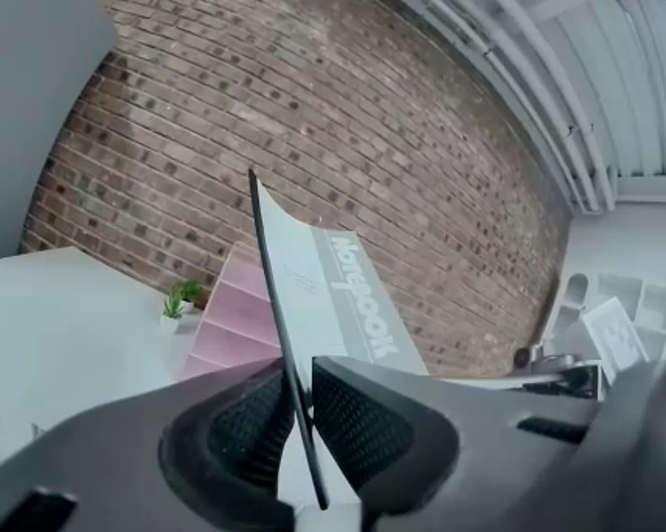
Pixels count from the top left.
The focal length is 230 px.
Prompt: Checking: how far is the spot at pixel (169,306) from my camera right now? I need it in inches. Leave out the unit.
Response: 19.4

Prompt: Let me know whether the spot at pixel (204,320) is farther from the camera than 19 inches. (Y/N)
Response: N

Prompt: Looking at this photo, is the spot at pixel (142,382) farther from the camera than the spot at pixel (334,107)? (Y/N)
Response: N

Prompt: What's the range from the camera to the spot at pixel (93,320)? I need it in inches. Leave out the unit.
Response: 14.0

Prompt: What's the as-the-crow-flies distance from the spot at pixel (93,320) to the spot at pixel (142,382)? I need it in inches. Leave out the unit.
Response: 7.9

